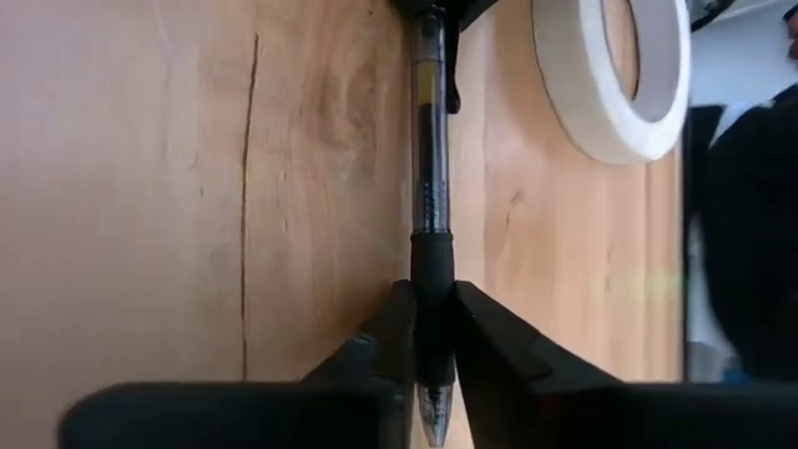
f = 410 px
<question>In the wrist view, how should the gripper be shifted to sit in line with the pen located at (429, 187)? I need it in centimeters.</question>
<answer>left 0.3 centimeters / up 3.0 centimeters</answer>
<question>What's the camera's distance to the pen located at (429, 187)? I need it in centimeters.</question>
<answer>10.2 centimeters</answer>
